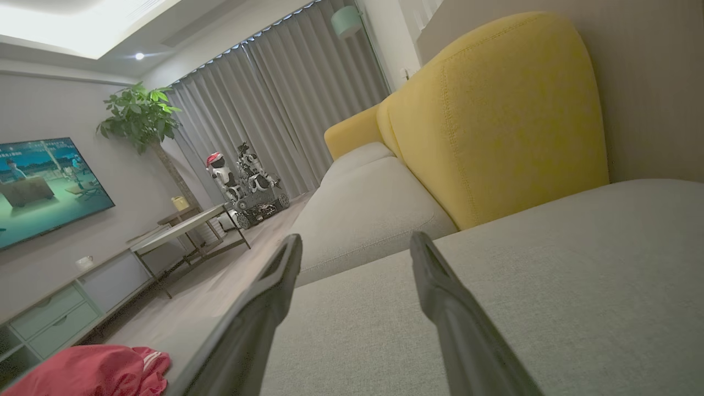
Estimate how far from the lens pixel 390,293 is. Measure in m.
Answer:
0.376
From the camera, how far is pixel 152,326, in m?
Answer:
1.740
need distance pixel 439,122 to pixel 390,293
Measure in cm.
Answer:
37.0
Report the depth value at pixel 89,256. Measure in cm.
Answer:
207.2
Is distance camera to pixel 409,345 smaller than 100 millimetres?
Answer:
no
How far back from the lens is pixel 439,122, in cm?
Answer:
55.1
